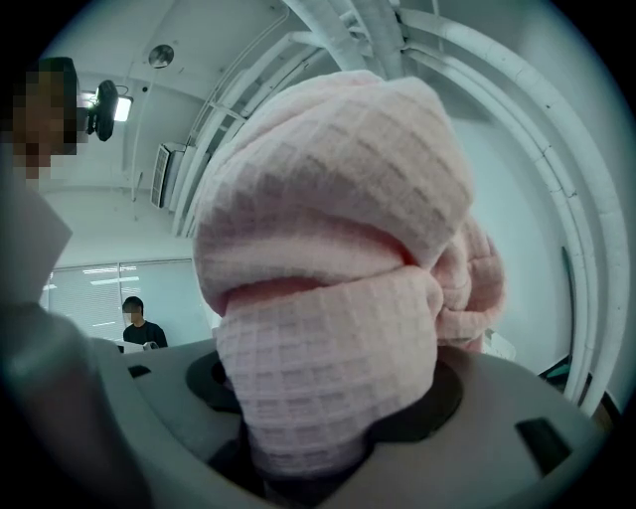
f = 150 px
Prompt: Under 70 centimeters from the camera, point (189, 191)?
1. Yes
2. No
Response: 2

